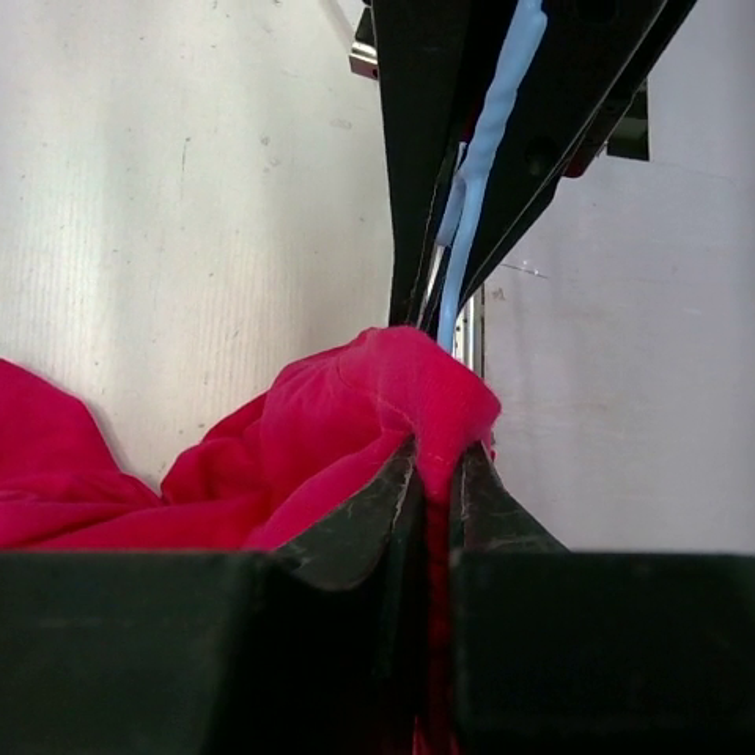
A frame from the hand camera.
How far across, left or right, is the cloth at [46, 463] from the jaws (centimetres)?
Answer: 23.2 cm left
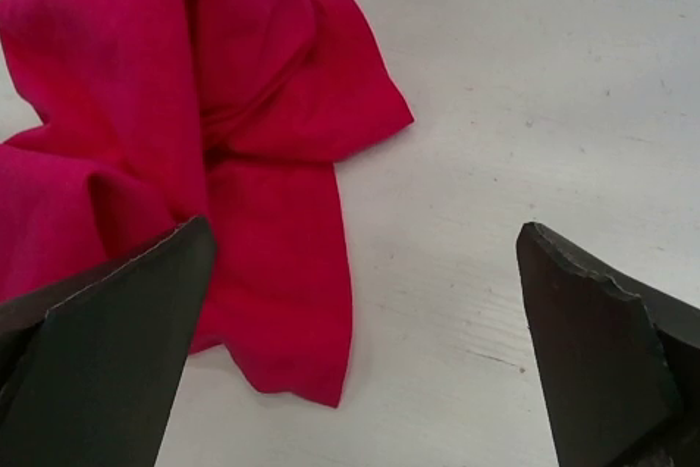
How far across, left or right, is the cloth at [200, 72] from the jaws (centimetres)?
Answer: 8.6 cm left
